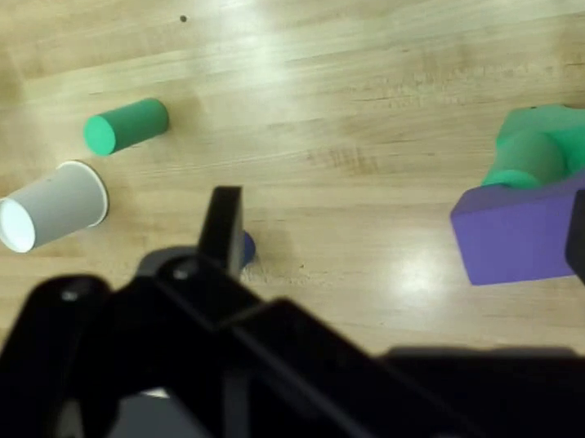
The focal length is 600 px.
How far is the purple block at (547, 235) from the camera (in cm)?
26.4
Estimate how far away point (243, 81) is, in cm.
53.0
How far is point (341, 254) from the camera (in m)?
0.54
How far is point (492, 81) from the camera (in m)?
0.44
